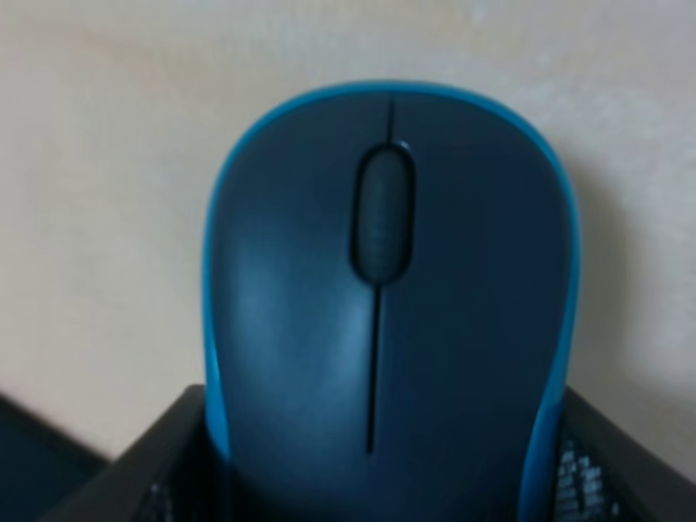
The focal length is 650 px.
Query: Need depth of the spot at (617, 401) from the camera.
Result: Around 16 cm
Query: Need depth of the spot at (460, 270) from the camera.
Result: Around 10 cm
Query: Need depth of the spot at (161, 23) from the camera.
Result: Around 15 cm
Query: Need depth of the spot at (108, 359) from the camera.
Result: Around 17 cm
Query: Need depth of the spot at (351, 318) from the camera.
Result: Around 10 cm
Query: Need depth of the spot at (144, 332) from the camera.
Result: Around 17 cm
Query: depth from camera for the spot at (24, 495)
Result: Around 18 cm
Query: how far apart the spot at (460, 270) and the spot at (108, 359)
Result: Around 11 cm
